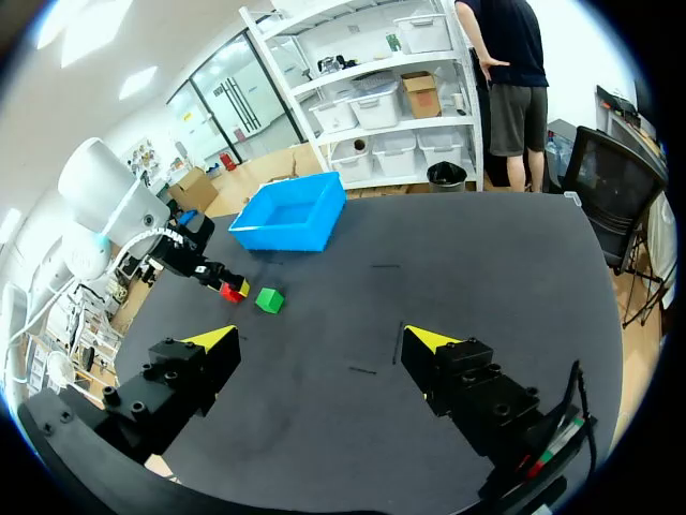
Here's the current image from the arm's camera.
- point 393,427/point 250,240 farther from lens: point 250,240
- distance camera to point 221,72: 2.591 metres
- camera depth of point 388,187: 1.614 metres
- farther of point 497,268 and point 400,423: point 497,268
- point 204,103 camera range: 3.034 metres
